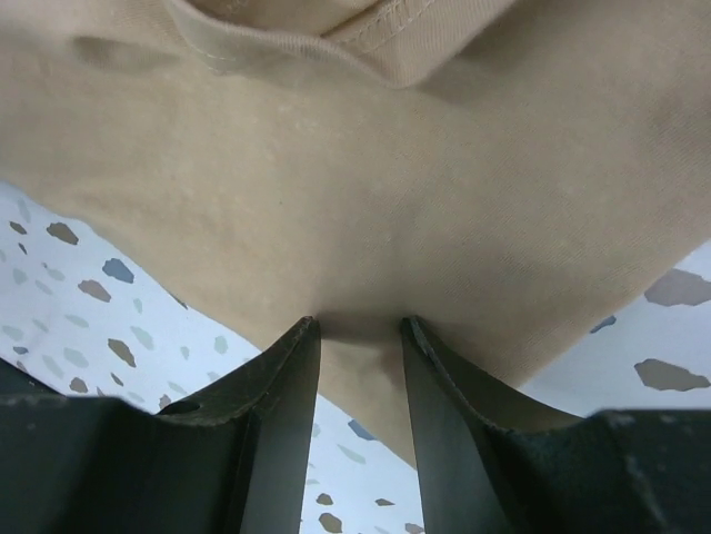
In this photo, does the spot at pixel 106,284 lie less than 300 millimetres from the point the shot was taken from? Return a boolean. True
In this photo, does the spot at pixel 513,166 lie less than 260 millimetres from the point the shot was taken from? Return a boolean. True
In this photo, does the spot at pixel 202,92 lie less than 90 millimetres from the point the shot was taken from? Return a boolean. False
